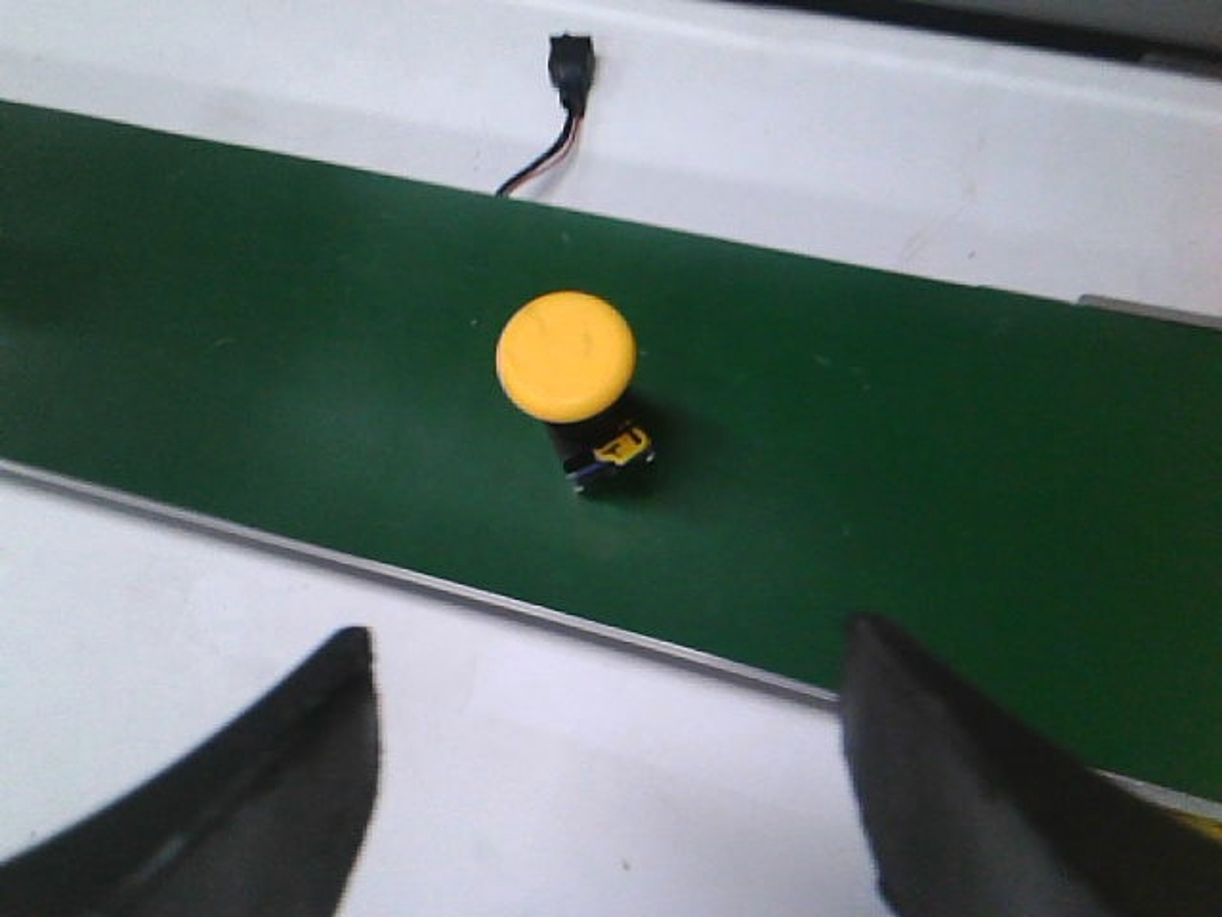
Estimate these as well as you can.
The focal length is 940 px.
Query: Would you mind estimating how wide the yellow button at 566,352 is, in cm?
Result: about 3.6 centimetres
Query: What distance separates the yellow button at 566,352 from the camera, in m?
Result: about 0.248 metres
